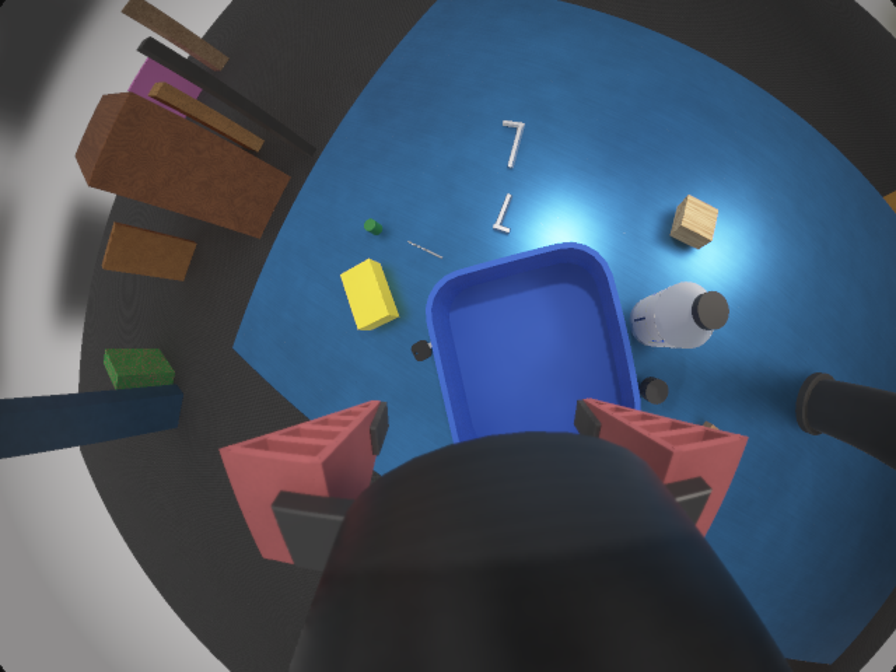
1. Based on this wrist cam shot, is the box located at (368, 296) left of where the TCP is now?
yes
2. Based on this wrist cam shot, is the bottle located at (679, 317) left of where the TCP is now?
no
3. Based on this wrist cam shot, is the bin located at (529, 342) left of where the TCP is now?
no
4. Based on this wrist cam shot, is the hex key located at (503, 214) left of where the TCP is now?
no
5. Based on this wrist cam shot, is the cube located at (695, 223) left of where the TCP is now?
no
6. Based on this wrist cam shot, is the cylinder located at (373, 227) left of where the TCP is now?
yes
